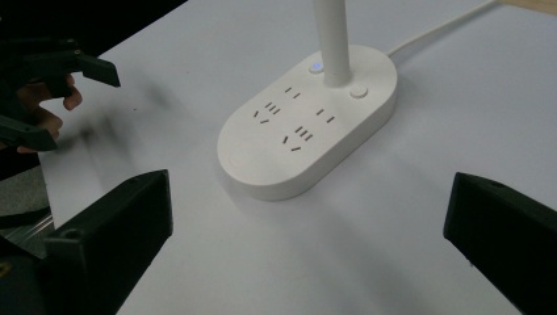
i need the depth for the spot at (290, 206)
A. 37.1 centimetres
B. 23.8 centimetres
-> B
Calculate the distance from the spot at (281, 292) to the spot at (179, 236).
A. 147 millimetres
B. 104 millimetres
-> B
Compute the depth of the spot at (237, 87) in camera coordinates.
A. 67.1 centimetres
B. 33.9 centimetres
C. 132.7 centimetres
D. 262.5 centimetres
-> B
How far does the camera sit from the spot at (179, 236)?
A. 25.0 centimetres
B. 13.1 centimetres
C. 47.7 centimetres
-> A
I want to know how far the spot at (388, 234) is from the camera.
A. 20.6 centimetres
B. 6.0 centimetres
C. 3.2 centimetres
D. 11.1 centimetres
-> A
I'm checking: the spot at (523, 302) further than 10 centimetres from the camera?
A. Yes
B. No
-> B
